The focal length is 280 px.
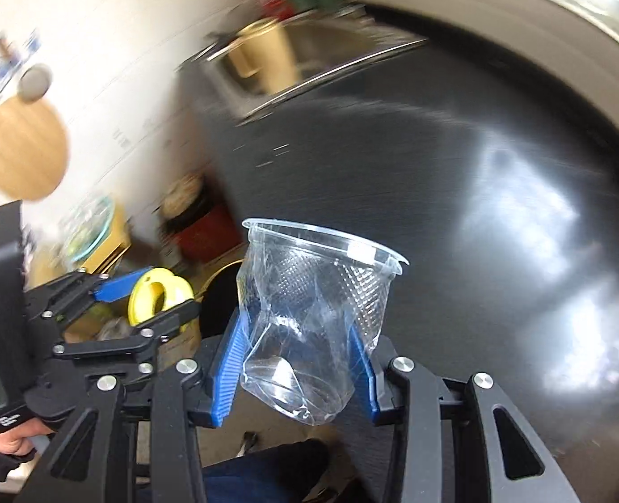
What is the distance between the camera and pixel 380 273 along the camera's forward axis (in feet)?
0.311

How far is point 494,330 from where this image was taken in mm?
175

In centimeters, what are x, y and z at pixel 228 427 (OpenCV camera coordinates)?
(-29.5, 66.6, 84.9)

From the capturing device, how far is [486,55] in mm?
309

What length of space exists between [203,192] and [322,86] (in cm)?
77.3

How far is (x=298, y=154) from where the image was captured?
30.8 cm

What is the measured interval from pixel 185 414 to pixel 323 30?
2.420 ft

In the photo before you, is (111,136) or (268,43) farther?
(111,136)

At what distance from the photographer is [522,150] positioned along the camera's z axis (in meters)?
0.228

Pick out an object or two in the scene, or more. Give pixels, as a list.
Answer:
- crumpled clear plastic cup (316, 302)

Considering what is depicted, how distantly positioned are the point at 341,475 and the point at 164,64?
1.529m

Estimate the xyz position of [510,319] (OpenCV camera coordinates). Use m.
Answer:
(0.162, 0.055, 0.173)

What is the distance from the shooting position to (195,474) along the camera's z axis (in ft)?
0.138

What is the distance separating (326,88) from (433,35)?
284 millimetres

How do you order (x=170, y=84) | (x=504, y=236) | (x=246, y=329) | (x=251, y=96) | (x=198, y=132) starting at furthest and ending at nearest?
(x=198, y=132), (x=170, y=84), (x=251, y=96), (x=504, y=236), (x=246, y=329)

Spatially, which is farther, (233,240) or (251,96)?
(233,240)

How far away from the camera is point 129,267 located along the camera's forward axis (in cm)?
92.1

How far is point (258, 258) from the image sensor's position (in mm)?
105
